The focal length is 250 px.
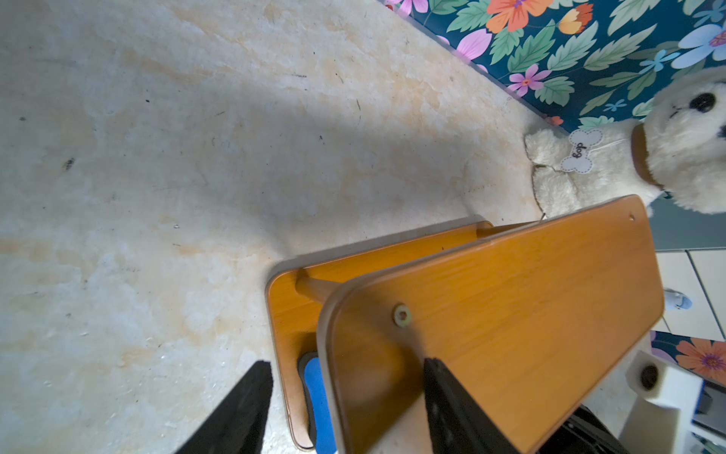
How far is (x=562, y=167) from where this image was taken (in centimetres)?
37.0

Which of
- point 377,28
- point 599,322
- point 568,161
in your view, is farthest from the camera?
point 568,161

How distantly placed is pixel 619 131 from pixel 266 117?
43.3cm

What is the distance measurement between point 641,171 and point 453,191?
0.227 meters

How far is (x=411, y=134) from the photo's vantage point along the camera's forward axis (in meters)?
0.305

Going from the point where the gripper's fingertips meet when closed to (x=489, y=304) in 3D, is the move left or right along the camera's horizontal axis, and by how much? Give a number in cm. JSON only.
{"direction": "right", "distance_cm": 6.1}

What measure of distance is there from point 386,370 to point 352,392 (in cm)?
1.3

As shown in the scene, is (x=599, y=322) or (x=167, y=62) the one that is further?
(x=167, y=62)

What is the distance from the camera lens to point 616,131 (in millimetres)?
326

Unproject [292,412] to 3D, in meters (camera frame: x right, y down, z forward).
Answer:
(-0.047, 0.140, 0.206)

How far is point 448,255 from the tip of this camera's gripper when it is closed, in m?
0.058

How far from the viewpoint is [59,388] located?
0.154m

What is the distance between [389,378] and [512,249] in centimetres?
8.6

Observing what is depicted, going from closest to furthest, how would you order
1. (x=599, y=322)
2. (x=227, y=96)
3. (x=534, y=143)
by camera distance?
(x=599, y=322), (x=227, y=96), (x=534, y=143)

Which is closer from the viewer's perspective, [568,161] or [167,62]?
[167,62]

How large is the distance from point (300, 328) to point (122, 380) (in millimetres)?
119

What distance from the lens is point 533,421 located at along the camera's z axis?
11.7cm

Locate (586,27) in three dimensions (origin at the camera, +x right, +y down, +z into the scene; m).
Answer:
(0.315, -0.251, 0.338)

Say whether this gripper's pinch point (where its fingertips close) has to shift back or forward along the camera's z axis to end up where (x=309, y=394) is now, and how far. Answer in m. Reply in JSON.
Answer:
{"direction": "forward", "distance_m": 0.095}

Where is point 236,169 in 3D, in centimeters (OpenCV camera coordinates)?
(-9.6, -4.6, 21.3)

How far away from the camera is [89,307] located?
16.4 cm

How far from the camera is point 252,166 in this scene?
21.9 centimetres

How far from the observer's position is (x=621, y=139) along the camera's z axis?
0.321 metres

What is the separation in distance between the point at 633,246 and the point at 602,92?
15.21 inches

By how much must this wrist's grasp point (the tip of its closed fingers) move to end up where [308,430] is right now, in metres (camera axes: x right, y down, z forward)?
(-0.035, 0.104, 0.111)

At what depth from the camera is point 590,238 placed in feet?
0.534
